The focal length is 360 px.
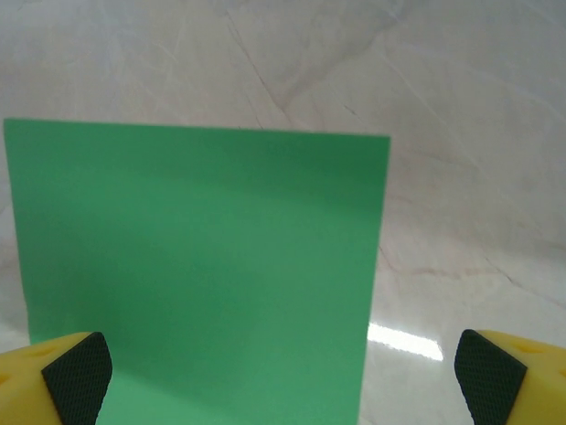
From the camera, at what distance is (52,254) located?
7.43 inches

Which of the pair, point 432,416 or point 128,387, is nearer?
point 432,416

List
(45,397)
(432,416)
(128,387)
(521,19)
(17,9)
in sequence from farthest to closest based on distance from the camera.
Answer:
(128,387) > (17,9) > (432,416) > (521,19) > (45,397)

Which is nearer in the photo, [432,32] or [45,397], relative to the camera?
[45,397]

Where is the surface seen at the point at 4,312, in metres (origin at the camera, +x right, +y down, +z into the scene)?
(-0.168, 0.060, 0.210)

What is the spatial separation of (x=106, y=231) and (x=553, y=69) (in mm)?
188

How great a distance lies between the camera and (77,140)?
0.17 m

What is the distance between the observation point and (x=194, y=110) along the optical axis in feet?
0.48

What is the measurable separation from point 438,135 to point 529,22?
40 millimetres

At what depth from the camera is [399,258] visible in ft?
0.44

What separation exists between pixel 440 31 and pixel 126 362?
0.674ft

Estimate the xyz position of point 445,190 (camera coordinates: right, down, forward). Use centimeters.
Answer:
(5.6, -0.8, 12.5)

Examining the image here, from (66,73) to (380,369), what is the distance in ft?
0.63

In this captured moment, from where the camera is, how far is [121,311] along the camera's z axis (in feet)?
0.60

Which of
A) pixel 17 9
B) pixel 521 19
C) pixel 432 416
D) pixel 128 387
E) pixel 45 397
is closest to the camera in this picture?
pixel 45 397

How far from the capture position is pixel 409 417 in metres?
0.15

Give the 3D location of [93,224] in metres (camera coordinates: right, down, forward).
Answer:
(-0.094, 0.006, 0.176)

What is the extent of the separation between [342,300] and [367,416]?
5.3 cm

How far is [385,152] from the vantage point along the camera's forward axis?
12.9cm

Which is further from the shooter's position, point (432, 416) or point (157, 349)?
point (157, 349)

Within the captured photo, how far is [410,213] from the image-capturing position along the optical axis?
0.13m

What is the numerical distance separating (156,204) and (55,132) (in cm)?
6.5

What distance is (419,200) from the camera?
0.13 metres
